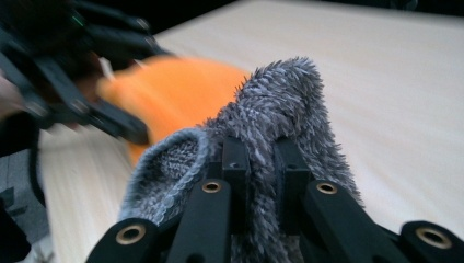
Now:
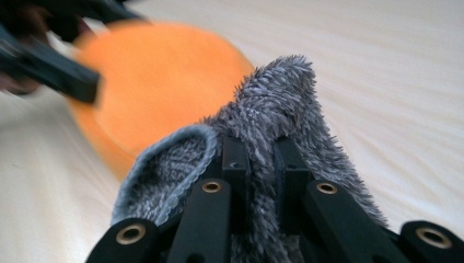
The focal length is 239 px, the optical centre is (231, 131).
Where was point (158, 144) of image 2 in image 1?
moved
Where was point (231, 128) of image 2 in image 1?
moved
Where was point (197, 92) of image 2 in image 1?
hidden
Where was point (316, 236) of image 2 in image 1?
on the gripper
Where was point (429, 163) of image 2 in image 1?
[432, 187]
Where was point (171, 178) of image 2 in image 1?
moved
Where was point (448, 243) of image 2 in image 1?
on the gripper
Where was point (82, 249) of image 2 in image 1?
hidden
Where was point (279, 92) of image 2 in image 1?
moved
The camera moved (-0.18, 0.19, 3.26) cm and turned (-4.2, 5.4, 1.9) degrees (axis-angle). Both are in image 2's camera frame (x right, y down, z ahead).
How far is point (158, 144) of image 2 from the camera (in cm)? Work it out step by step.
In image 1: it moved, so can't triangulate
Depth ≈ 9.5 cm
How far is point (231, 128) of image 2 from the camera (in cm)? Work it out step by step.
In image 1: it moved, so can't triangulate
Depth ≈ 9.2 cm
